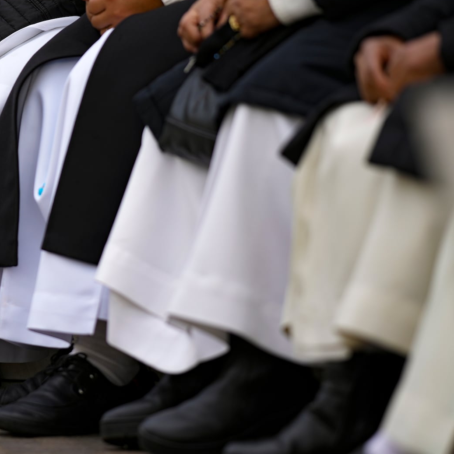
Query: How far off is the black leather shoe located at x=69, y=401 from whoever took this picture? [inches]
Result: 60.6 in
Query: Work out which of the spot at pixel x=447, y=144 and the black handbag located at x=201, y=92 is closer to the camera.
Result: the spot at pixel x=447, y=144
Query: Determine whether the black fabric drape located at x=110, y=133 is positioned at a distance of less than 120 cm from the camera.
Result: no
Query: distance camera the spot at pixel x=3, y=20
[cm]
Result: 206.0 cm
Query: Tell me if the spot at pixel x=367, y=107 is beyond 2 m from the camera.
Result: no
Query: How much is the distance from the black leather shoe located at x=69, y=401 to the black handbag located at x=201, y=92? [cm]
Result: 44.6 cm
